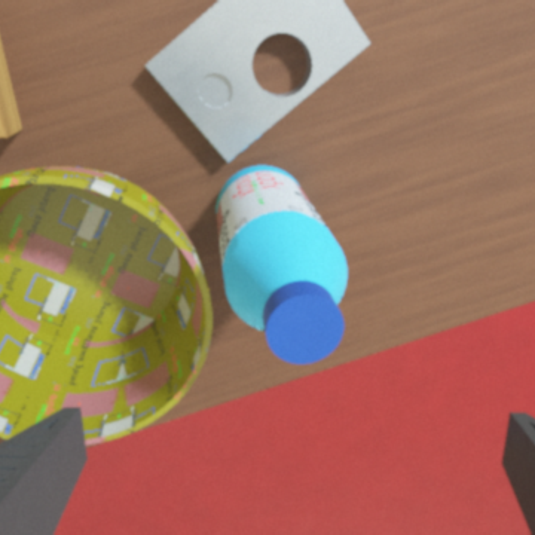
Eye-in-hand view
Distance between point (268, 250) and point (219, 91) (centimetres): 12
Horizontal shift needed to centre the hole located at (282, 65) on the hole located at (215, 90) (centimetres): 4
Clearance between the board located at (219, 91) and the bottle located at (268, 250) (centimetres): 1
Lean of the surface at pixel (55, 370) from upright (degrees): 14
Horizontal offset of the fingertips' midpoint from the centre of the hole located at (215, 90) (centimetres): 7
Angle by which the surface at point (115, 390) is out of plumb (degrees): 11
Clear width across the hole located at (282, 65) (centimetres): 3
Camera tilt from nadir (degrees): 24
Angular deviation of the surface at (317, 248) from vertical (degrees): 26
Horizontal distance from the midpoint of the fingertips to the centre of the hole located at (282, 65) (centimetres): 8
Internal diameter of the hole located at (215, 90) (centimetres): 2
